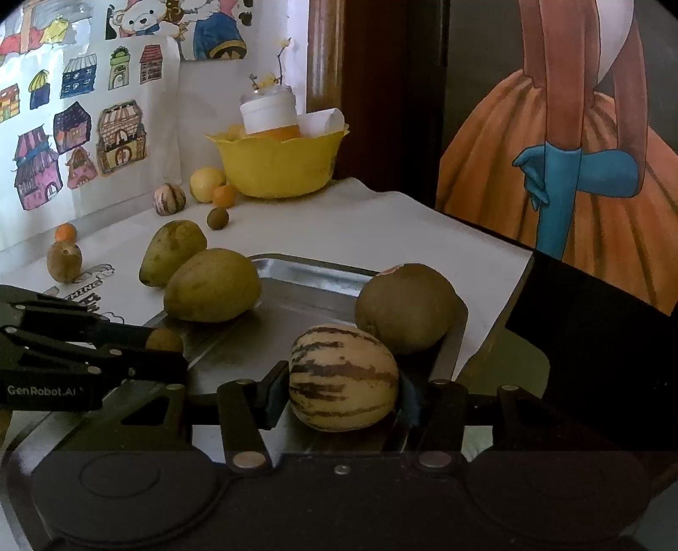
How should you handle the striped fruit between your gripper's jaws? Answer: Close on it gently and evenly from both sides, so that its skin isn't bruised and it doesn't roll away.
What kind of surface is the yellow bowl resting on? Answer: It rests on a table with a white covering.
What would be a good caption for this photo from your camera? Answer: A gripper reaches for a striped fruit on a metal tray, with more fruit and colourful artwork nearby.
Depth-wise, how much farther is the spot at column 508, row 291 than the striped cream melon-like fruit near column 343, row 377? Use centimetres. Round it. Answer: 17 centimetres
The spot at column 190, row 495 or the spot at column 432, row 129: which one is nearer the camera? Answer: the spot at column 190, row 495
